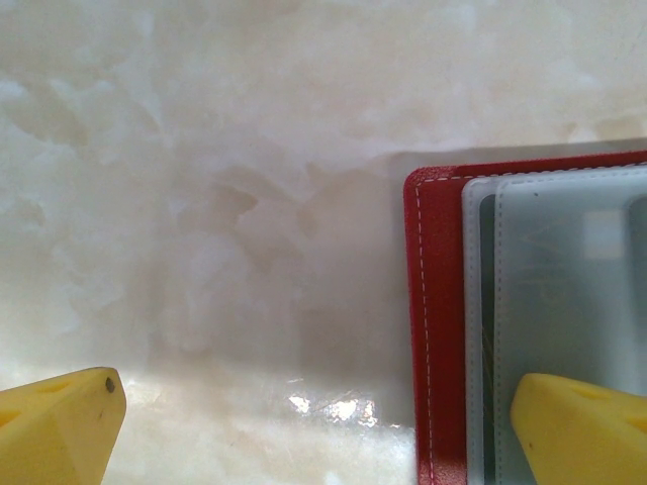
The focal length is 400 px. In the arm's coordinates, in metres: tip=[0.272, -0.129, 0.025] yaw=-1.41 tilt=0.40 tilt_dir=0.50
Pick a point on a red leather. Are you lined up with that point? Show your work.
Red leather: at (435, 187)
Going straight down, the gripper lands at: (328, 364)
Gap right in the image ≈ 0.026 m
Gap up in the image ≈ 0.048 m
Image right, in the arm's axes = (cos(yaw), sin(yaw)) = (cos(-1.41), sin(-1.41)) = (0.160, -0.987)
Image up, in the arm's axes = (-sin(yaw), cos(yaw)) = (0.987, 0.160)
Move = gap right × image right + gap up × image up = 0.026 × (0.160, -0.987) + 0.048 × (0.987, 0.160) = (0.052, -0.018) m
Target = tip + move = (0.272, -0.129) + (0.052, -0.018) = (0.324, -0.147) m
Distance to move = √(0.052² + (-0.018)²) = 0.055 m
Lined up (within 0.02 m)? 0.055 ≥ 0.02, so no
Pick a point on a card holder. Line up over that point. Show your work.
Card holder: at (569, 283)
Going straight down, the gripper lands at: (328, 364)
Gap right in the image ≈ 0.057 m
Gap up in the image ≈ 0.026 m
Image right, in the arm's axes = (cos(yaw), sin(yaw)) = (cos(-1.41), sin(-1.41)) = (0.160, -0.987)
Image up, in the arm's axes = (-sin(yaw), cos(yaw)) = (0.987, 0.160)
Move = gap right × image right + gap up × image up = 0.057 × (0.160, -0.987) + 0.026 × (0.987, 0.160) = (0.035, -0.052) m
Target = tip + move = (0.272, -0.129) + (0.035, -0.052) = (0.307, -0.181) m
Distance to move = √(0.035² + (-0.052)²) = 0.063 m
Lined up before the move (within 0.02 m)? 0.063 ≥ 0.02, so no
